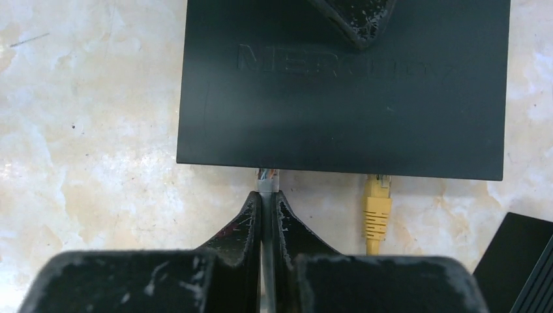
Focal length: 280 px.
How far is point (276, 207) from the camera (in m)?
0.117
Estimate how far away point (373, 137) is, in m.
0.133
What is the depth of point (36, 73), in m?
0.143
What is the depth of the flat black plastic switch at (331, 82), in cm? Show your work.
Physical size ~ 15.7 cm
Edges: (182, 76), (505, 90)
Apparent size = sqrt((505 - 182)**2 + (90 - 76)**2) = 323 px
Depth = focal length * physical size / apparent size = 280 * 15.7 / 323 = 13.6 cm
